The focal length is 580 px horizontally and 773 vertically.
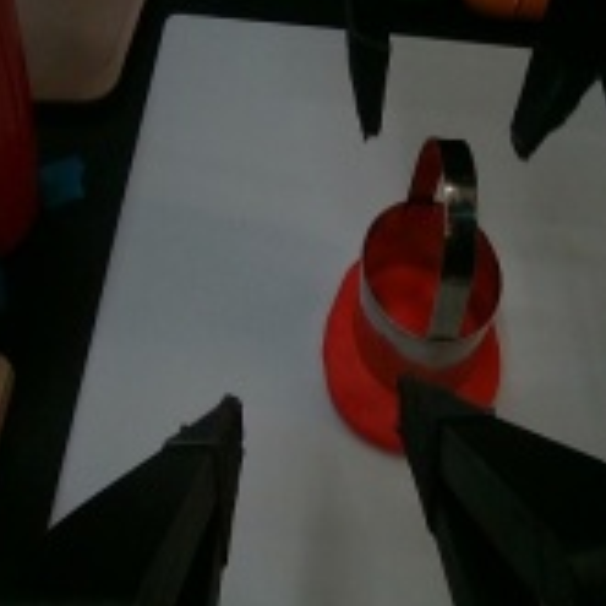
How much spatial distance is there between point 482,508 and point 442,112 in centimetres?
26.1

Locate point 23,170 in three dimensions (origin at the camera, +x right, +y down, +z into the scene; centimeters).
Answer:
(-12.6, -4.5, 26.1)

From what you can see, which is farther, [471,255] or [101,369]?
[101,369]

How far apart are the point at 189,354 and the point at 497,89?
21.7cm

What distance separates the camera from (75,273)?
27.0 cm

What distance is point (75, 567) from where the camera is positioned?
0.253 ft

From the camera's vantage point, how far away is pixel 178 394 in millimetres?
242

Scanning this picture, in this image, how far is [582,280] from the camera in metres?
0.277

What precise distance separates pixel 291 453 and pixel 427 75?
0.660 feet

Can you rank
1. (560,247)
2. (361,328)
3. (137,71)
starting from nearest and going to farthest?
(361,328)
(560,247)
(137,71)

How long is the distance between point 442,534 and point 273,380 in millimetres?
134

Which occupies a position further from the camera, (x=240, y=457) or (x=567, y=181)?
(x=567, y=181)

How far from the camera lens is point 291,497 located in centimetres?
22.3

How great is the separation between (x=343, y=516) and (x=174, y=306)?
4.10 inches

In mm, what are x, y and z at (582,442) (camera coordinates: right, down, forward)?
(118, 44, 238)

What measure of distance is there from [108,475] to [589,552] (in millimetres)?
192

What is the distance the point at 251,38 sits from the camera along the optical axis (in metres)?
0.352

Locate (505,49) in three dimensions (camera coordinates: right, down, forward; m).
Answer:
(0.126, -0.118, 0.356)

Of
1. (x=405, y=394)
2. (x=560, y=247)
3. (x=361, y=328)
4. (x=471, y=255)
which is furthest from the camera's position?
(x=560, y=247)

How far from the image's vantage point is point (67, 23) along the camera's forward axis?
355mm

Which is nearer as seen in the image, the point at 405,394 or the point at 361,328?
the point at 405,394

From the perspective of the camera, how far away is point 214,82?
0.332 m

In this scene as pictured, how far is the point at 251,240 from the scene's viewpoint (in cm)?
28.1
